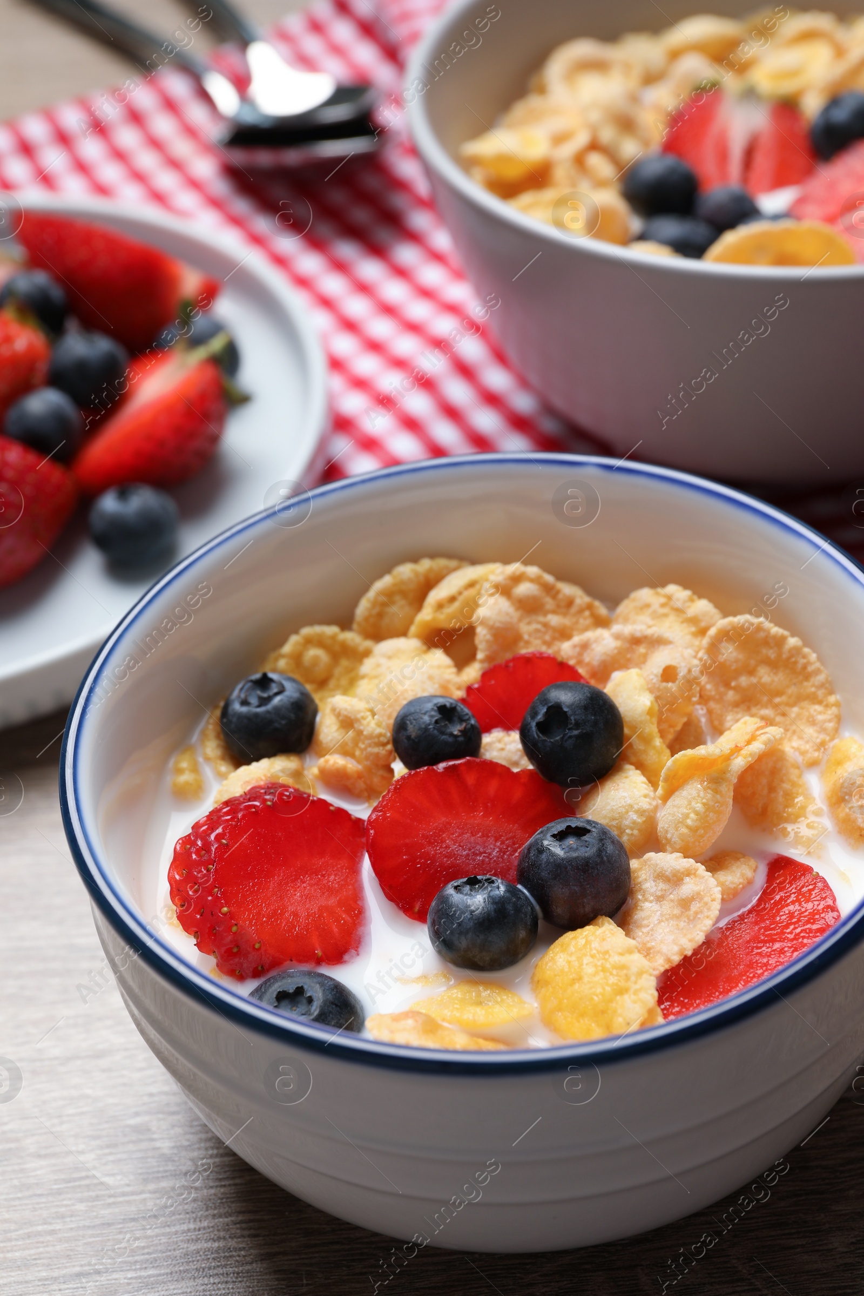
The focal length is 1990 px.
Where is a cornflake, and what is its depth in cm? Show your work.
Pixel: (768, 683)
Opposite edges: (707, 634), (836, 736)
Size in the image = √((836 - 707)² + (736 - 634)²) = 164 px
True size ≈ 2.4 cm
Depth = focal length · true size / size in the image = 1990 · 2.4 / 164 = 29.1 cm
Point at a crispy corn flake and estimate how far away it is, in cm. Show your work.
Pixel: (783, 245)
Opposite edges: (711, 245), (850, 245)
Size in the image = 850 - 711 = 139 px
True size ≈ 2.4 cm
Depth = focal length · true size / size in the image = 1990 · 2.4 / 139 = 34.4 cm
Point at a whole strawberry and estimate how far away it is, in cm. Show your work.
Pixel: (157, 424)
Opposite edges: (88, 494), (216, 364)
Size in the image = √((216 - 88)² + (494 - 364)²) = 182 px
True size ≈ 3.6 cm
Depth = focal length · true size / size in the image = 1990 · 3.6 / 182 = 39.4 cm
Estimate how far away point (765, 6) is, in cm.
43.4
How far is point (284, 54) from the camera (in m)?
0.500
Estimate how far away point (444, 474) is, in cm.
30.9
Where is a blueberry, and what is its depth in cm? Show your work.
Pixel: (575, 871)
Opposite edges: (522, 848), (626, 896)
Size in the image = √((626 - 522)² + (896 - 848)²) = 115 px
True size ≈ 1.5 cm
Depth = focal length · true size / size in the image = 1990 · 1.5 / 115 = 26.0 cm
